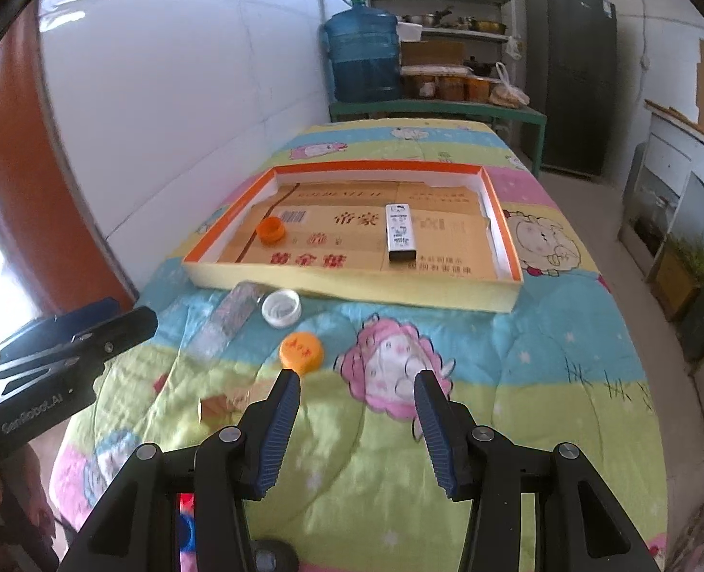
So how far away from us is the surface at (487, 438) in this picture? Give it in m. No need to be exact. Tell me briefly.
The surface at (487, 438) lies at roughly 0.07 m from the camera.
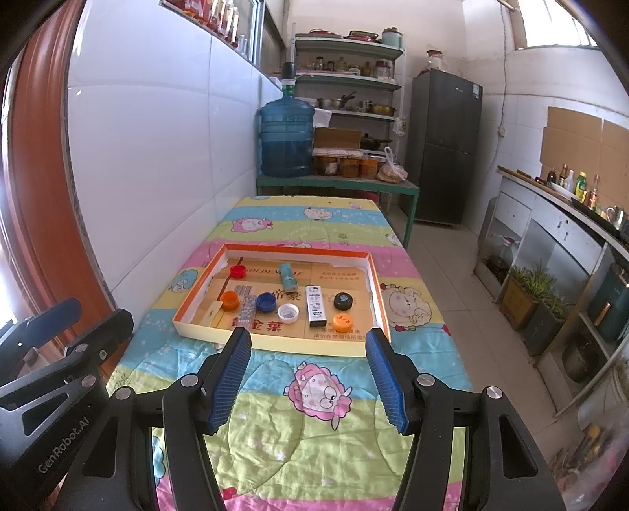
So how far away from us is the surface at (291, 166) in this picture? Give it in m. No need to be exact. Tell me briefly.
The surface at (291, 166) lies at roughly 1.10 m from the camera.
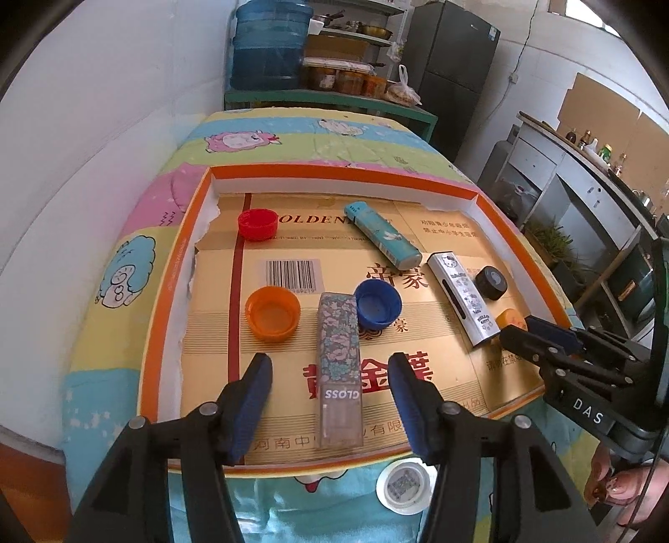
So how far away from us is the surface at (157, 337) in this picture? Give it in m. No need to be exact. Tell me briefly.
The surface at (157, 337) lies at roughly 0.10 m from the camera.
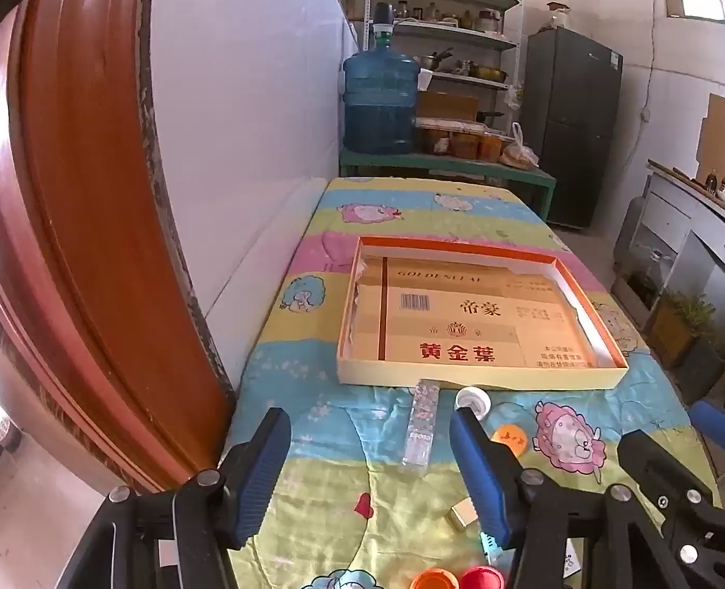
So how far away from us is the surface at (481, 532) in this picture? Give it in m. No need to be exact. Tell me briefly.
The surface at (481, 532) lies at roughly 0.16 m from the camera.
